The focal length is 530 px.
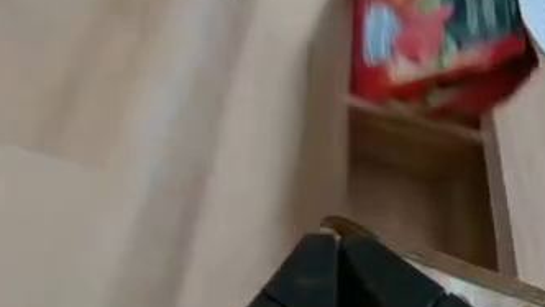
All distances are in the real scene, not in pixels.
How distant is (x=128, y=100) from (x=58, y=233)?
0.235 feet

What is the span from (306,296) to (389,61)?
0.176 metres

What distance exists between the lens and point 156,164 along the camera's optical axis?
238 mm

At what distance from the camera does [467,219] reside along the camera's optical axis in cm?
26.3

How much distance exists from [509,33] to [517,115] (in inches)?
5.12

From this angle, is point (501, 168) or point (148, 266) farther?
point (501, 168)

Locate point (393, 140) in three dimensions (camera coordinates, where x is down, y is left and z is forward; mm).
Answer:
(-6, -56, 244)

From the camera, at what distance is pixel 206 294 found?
21.2 centimetres

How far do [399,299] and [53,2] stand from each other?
25.5 centimetres

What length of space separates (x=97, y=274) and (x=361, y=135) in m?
0.128

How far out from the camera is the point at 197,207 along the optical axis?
0.232 metres

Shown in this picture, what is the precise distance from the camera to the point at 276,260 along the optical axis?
228 mm

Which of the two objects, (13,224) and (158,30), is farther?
(158,30)

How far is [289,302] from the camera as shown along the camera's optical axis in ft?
0.233

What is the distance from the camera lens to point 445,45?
218 millimetres

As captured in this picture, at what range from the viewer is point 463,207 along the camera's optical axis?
0.267m

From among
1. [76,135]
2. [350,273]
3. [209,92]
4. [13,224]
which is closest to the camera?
[350,273]

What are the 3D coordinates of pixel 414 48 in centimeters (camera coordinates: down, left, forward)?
(-4.5, -6.1, 22.7)

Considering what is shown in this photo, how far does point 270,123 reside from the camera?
265 millimetres

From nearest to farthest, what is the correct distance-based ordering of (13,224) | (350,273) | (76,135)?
(350,273)
(13,224)
(76,135)

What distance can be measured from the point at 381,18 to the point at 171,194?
0.413 feet

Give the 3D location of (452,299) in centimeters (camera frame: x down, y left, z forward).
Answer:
(2.0, -2.5, 7.2)

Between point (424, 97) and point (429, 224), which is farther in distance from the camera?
point (429, 224)
